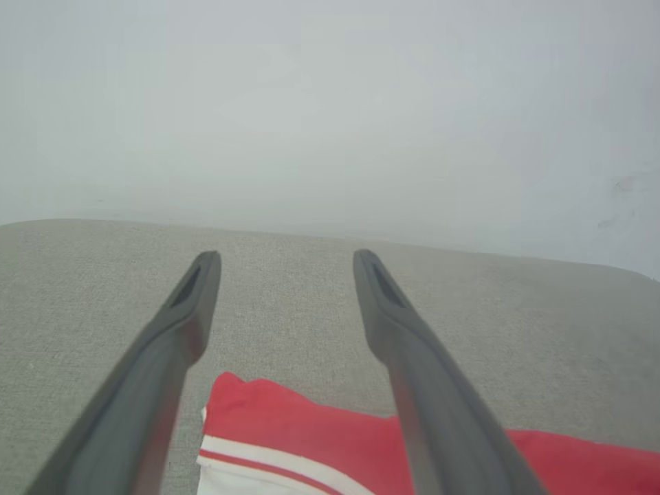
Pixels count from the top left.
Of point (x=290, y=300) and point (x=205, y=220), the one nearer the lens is point (x=290, y=300).
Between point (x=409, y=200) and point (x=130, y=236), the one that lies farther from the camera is point (x=409, y=200).
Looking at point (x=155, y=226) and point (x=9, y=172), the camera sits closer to point (x=155, y=226).
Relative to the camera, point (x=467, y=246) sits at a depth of 79 cm.
